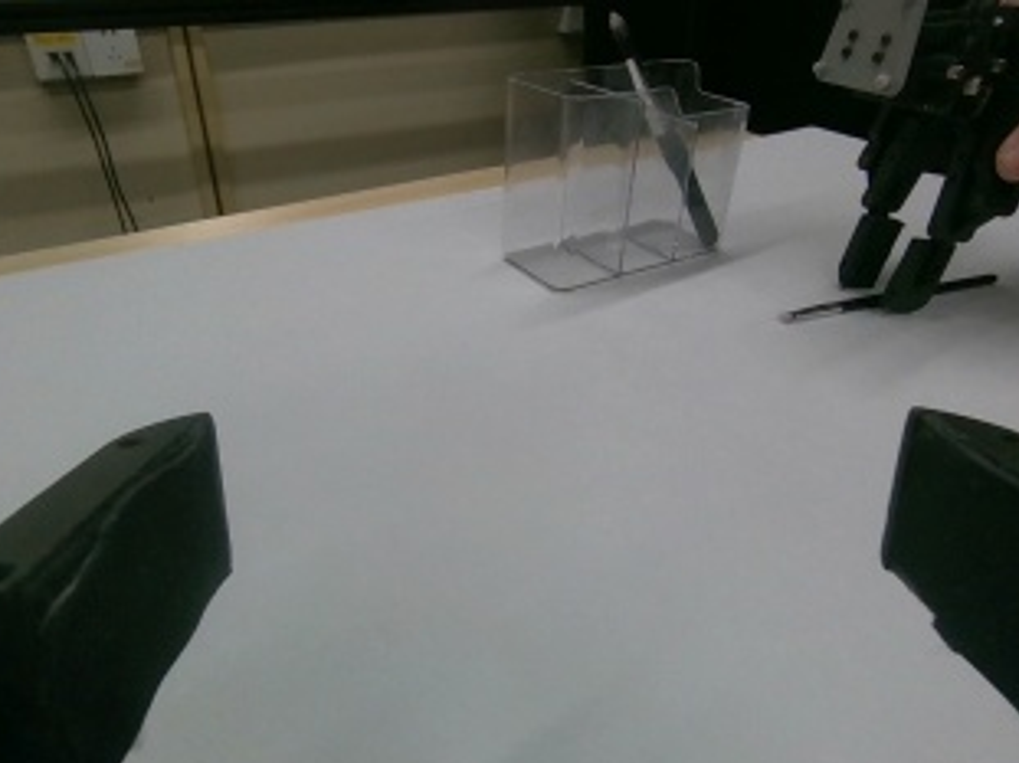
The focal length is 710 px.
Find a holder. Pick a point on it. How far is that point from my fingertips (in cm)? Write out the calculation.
Where the fingertips would meet: at (546, 440), depth ≈ 11.4 cm
Holder: at (620, 155), depth ≈ 35.5 cm
Ahead = object depth - fingertip depth = 35.5 - 11.4 = 24.1 cm
Right of the fingertips ≈ 5.8 cm
Down from the fingertips ≈ -12.7 cm
Distance = √(ahead² + right² + down²) = √(24.1² + 5.8² + (-12.7)²) = 27.9 cm
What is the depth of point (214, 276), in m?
0.389
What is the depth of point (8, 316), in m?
0.350
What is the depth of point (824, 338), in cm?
34.5
